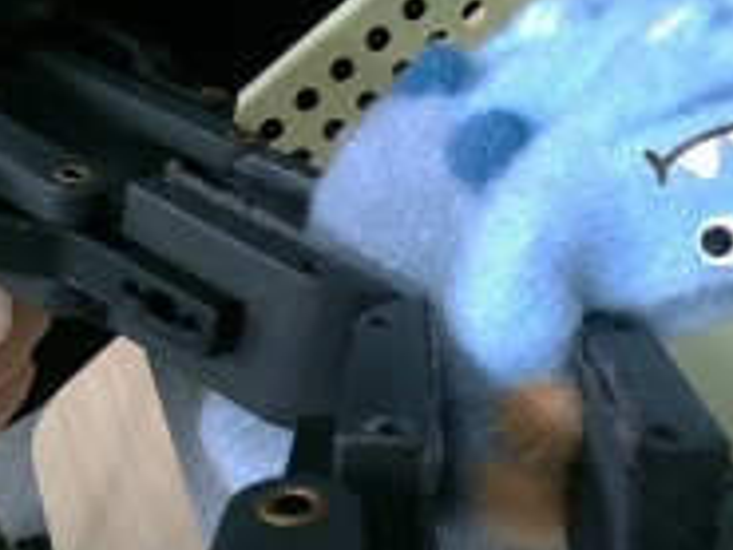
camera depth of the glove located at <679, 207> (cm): 10.9
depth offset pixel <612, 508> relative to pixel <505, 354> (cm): -2.9
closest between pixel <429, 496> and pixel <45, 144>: pixel <429, 496>
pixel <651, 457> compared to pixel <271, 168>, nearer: pixel <651, 457>
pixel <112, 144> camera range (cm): 16.5
